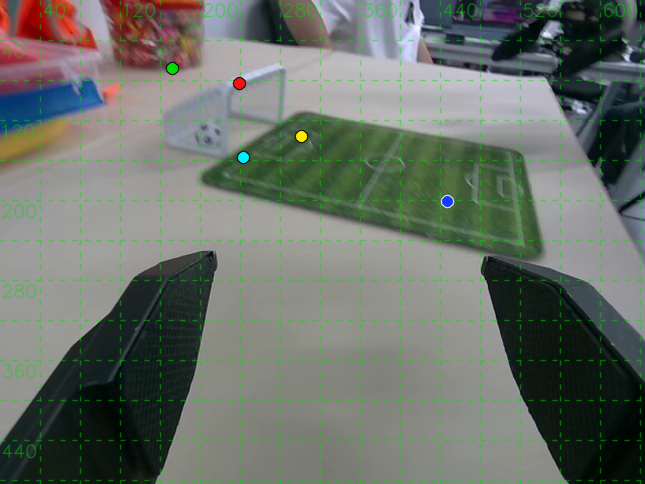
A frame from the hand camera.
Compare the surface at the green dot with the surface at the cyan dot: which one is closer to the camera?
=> The surface at the cyan dot is closer.
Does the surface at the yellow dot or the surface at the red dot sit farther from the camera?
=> The surface at the yellow dot sits farther back.
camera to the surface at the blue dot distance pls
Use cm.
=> 27.7 cm or so.
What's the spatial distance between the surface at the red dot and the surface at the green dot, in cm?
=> Looks like 34.2 cm.
